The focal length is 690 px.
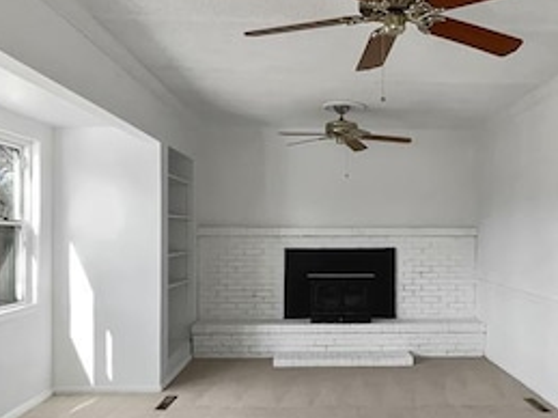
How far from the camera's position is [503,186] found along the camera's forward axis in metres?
7.05

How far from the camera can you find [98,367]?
6.06 metres

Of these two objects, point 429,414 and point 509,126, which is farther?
point 509,126

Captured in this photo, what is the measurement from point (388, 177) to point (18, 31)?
5596 mm

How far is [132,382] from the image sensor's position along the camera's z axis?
6.03 m

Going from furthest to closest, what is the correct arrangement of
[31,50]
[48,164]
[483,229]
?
[483,229], [48,164], [31,50]

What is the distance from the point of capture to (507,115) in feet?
22.6

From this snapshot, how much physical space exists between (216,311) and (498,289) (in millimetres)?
3289

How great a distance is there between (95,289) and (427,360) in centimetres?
362

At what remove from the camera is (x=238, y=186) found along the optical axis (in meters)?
8.32

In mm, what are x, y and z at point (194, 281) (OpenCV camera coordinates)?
(-957, 873, 8145)

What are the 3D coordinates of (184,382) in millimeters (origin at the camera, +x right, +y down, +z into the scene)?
(-875, 1639, 6414)

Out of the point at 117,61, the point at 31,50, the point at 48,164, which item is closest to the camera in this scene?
the point at 31,50

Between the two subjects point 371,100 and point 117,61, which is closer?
point 117,61

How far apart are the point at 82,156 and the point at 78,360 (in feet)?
5.76

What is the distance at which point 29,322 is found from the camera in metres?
5.66

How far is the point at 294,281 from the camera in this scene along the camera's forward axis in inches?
323

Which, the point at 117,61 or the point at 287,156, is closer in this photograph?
the point at 117,61

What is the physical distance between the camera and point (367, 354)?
733 centimetres

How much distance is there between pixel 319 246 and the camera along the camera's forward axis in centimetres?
825

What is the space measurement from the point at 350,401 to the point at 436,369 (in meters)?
1.71

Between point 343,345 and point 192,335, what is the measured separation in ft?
5.56

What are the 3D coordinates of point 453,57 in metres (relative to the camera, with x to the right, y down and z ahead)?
(1.24, -1.04, 4.92)
